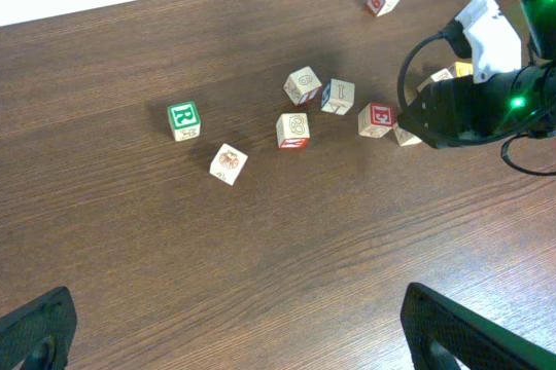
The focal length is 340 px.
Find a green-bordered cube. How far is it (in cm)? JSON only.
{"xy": [183, 114], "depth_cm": 36.7}
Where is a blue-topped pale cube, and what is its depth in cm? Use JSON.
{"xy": [339, 90], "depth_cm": 40.4}
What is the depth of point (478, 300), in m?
0.39
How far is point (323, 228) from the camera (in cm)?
38.3
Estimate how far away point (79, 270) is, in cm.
33.5
